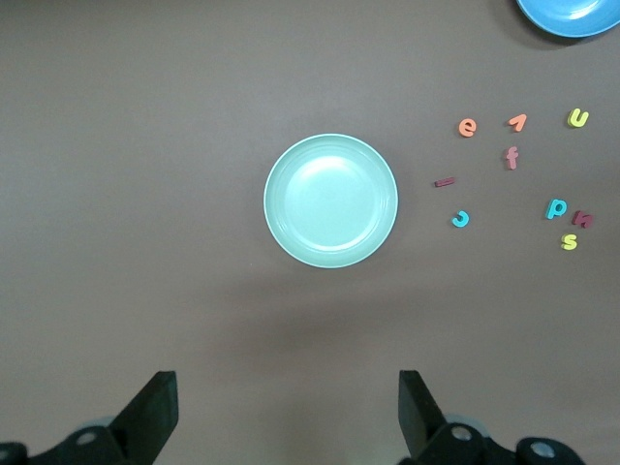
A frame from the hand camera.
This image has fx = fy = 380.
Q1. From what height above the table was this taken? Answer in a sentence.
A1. The camera is at 58.0 cm.

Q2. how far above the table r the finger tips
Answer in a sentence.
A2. The drop is 42.7 cm.

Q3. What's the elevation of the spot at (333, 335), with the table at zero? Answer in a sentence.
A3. Its height is 0.0 cm.

